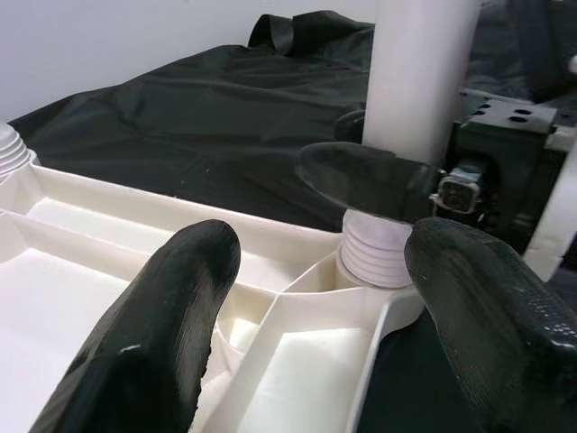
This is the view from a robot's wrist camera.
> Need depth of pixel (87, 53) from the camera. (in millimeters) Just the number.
535
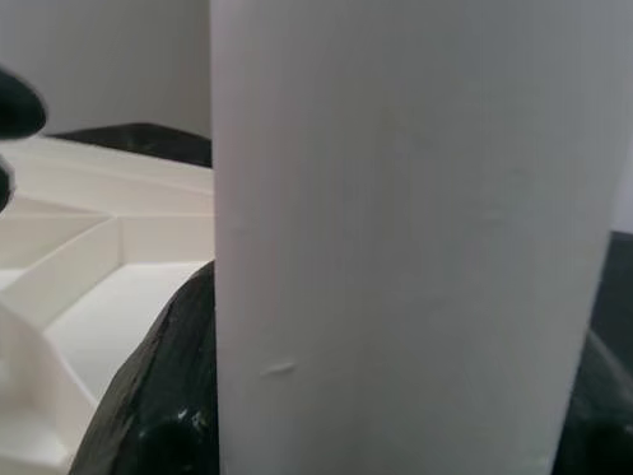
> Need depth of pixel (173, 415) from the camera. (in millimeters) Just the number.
56
